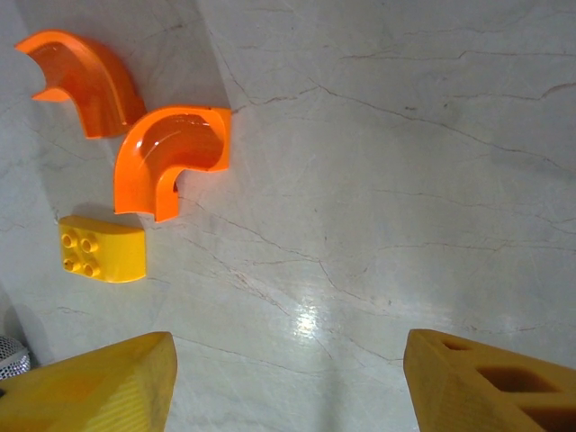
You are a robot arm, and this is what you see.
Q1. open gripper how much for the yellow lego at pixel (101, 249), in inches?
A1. about 1.4 inches

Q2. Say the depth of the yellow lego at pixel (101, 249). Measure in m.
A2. about 0.213 meters

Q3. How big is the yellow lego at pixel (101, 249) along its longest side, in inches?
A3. about 2.1 inches

